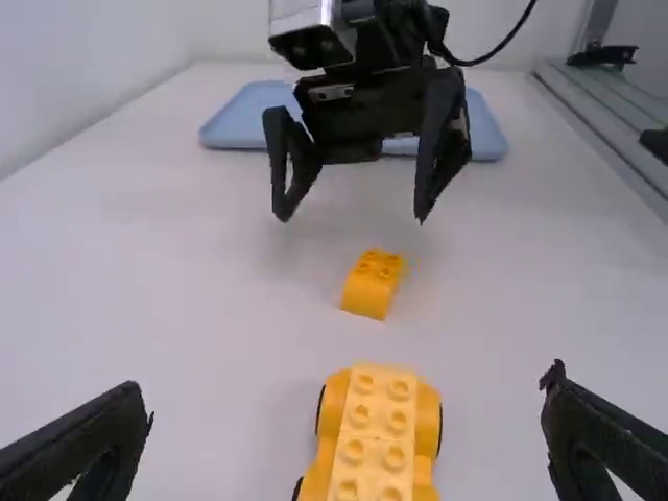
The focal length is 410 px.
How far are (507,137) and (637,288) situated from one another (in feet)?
0.978

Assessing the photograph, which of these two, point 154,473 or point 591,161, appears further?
point 591,161

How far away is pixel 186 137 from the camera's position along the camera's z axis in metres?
0.530

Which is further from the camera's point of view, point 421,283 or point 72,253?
point 72,253

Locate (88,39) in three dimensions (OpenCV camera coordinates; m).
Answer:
(-0.359, -0.303, 0.568)

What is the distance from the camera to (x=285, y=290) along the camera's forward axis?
0.977 ft

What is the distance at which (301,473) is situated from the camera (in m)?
0.195

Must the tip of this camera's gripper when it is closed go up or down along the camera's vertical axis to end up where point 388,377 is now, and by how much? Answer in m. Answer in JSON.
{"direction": "down", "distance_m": 0.024}

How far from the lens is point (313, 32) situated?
0.223 m

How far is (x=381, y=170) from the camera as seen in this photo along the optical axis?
0.455 metres

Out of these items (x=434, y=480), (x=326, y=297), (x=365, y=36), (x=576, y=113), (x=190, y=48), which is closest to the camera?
(x=434, y=480)

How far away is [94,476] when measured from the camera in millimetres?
81

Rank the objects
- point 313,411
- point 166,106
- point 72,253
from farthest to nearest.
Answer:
1. point 166,106
2. point 72,253
3. point 313,411

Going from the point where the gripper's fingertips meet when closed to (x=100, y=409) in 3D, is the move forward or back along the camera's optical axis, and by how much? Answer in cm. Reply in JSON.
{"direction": "back", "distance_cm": 1.7}

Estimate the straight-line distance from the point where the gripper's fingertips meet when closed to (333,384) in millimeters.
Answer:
107

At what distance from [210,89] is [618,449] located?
0.760 meters

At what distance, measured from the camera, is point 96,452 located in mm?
76

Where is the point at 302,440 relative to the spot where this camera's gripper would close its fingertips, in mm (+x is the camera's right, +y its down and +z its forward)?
(-21, 61, 114)

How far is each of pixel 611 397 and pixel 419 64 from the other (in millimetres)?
230

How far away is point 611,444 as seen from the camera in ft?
0.233

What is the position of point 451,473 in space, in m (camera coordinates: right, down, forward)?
(0.053, 0.106, 0.196)

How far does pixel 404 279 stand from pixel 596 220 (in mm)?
209

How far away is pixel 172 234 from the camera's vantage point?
354 mm

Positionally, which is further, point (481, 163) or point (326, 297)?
point (481, 163)

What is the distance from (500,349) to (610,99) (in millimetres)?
493

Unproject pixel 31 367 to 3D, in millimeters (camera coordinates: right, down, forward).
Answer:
(-187, 68, 242)

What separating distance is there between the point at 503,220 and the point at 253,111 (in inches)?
15.84
